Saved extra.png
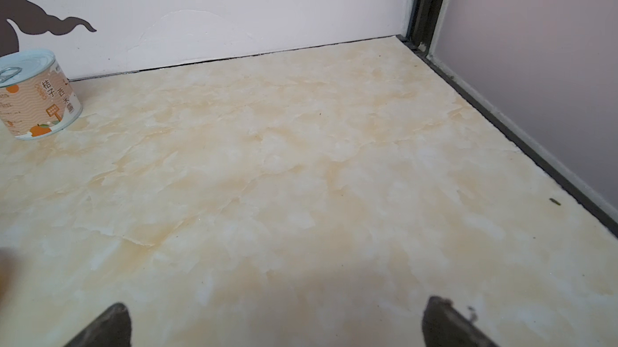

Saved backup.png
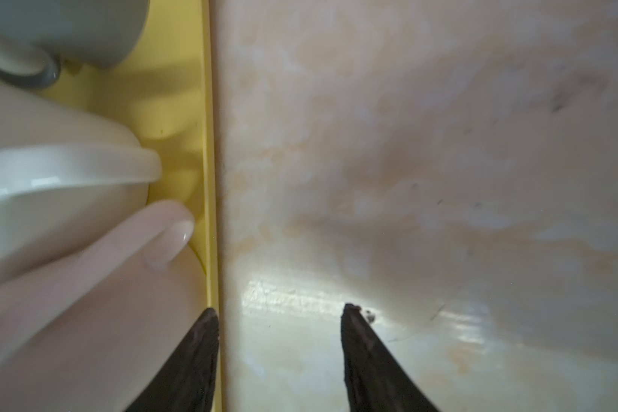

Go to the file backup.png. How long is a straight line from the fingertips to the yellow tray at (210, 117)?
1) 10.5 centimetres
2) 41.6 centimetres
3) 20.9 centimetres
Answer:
1) 10.5 centimetres
